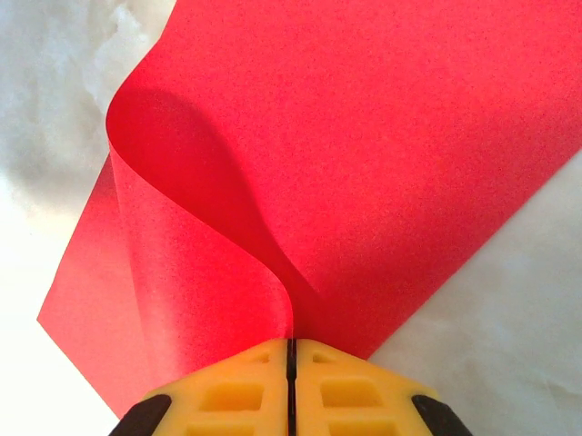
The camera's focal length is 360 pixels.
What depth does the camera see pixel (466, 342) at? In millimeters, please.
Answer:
77
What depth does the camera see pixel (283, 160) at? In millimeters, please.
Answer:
87
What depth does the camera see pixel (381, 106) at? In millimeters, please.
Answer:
77
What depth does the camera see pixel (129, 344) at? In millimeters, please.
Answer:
120
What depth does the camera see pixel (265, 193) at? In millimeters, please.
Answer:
90
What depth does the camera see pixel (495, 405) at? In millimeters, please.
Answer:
77
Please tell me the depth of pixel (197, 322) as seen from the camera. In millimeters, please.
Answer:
101
